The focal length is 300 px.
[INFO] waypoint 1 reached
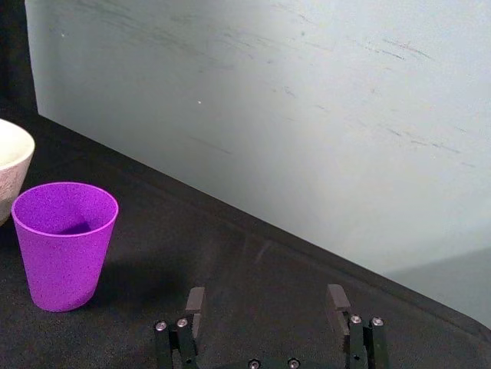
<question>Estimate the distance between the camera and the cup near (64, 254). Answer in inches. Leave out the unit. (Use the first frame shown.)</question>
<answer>7.4</answer>
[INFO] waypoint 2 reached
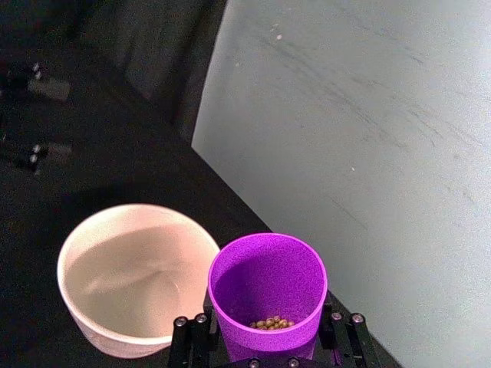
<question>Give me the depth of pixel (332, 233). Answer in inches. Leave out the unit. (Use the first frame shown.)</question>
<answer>28.9</answer>
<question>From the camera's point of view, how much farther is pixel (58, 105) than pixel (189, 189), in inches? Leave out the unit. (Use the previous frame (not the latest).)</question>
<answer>16.6</answer>
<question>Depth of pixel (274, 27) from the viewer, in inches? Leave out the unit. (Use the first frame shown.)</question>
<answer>24.0</answer>
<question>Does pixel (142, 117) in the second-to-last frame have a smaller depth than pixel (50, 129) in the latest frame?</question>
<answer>No</answer>
